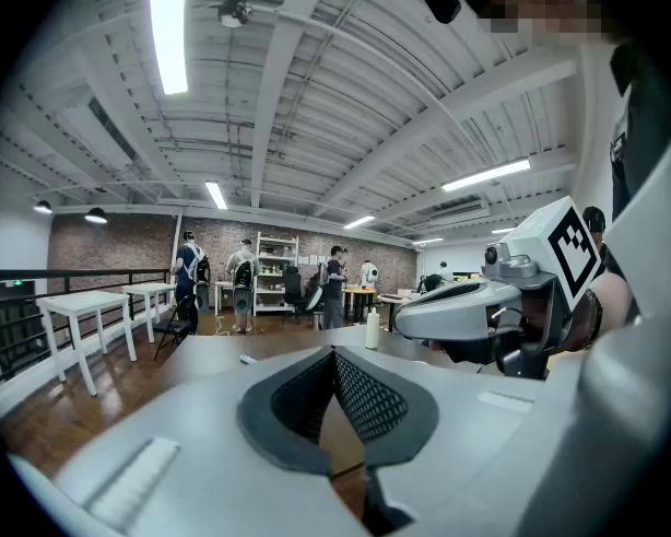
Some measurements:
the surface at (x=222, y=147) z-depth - 6.3 feet
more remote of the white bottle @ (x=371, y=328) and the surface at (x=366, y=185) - The surface at (x=366, y=185)
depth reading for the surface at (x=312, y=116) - 5.1 feet
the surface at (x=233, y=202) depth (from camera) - 13.1 feet
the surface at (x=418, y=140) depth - 5.0 feet
